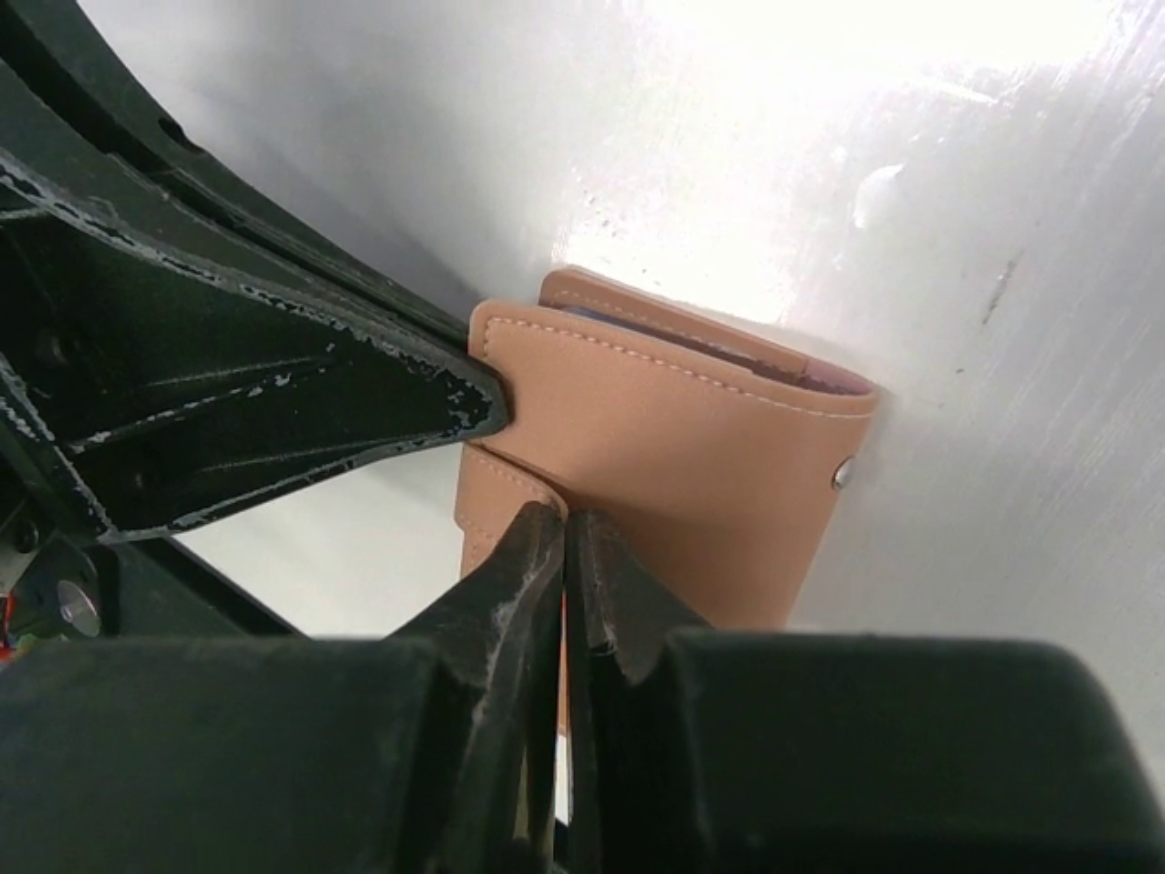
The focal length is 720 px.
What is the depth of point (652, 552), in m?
0.15
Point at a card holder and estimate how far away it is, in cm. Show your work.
Position in the image: (661, 417)
Endpoints: (514, 418), (836, 488)
Apparent size = sqrt((836 - 514)^2 + (488 - 418)^2) = 330 px
True size ≈ 6.7 cm
Depth = focal length * true size / apparent size = 720 * 6.7 / 330 = 14.6 cm
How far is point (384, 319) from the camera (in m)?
0.14
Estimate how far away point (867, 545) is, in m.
0.14
